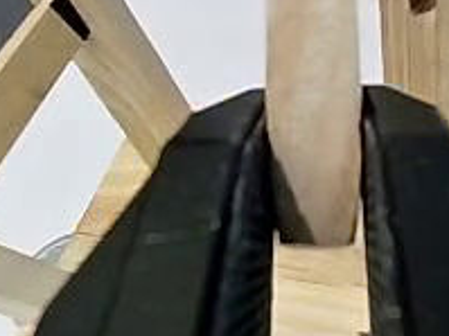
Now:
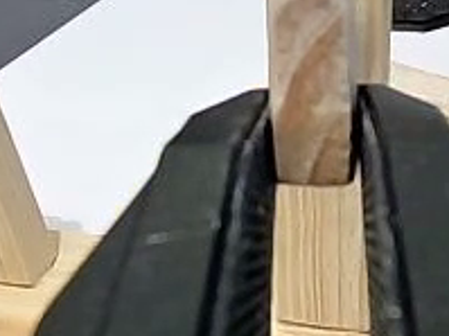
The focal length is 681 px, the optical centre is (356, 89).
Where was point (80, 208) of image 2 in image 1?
hidden
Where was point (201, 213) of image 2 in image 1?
on the gripper
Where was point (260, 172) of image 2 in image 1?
on the gripper
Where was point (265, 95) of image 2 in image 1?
on the gripper
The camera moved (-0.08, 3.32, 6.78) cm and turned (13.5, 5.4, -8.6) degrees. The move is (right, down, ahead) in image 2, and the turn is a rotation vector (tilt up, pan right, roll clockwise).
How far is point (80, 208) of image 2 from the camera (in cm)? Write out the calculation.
Match in image 1: hidden, so can't triangulate
Estimated depth ≈ 36.4 cm
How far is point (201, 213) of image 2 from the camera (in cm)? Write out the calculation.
Match in image 1: it moves with the camera, so can't triangulate
Estimated depth ≈ 7.0 cm
